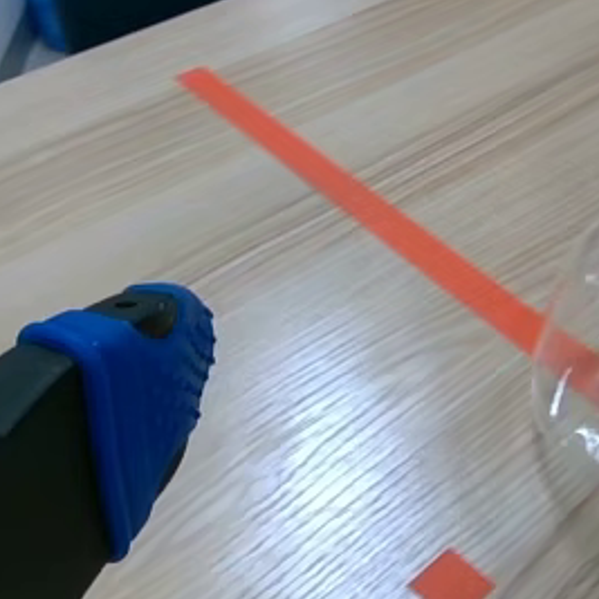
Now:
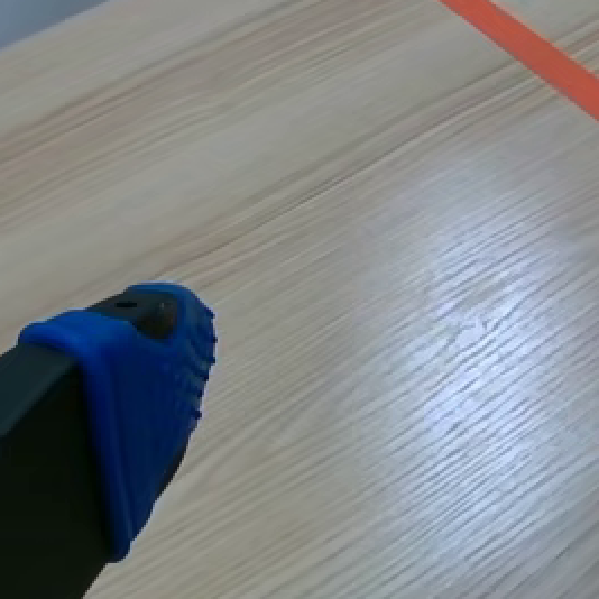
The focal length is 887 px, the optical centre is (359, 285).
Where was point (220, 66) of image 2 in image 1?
[6, 195]
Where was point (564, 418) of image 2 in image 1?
[362, 576]
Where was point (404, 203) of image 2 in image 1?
hidden
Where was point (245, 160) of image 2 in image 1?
[25, 297]
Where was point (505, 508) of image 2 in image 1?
out of view
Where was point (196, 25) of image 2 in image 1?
out of view
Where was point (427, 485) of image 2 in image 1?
out of view
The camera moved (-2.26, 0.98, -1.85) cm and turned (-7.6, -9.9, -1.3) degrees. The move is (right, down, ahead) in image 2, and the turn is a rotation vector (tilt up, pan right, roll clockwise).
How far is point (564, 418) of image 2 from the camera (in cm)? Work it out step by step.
In image 1: (362, 576)
Lens distortion: small
Corrected for the turn = (362, 576) rotated by (7.6, 9.9, 1.3) degrees = (509, 455)
Disparity in x = 509 - 564 = -55 px
Pixels from centre = 509 - 359 = 150 px
Depth = (focal length * move right - pixels from centre * move ahead) / disparity = (887 * (-2.26) - 150 * (-1.85)) / (-55) = (-2004.62 - (-277.5)) / (-55) = -1727.12 / (-55) = 31.4 cm
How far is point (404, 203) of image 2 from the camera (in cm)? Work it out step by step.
In image 1: hidden, so can't triangulate
Depth: about 37.9 cm
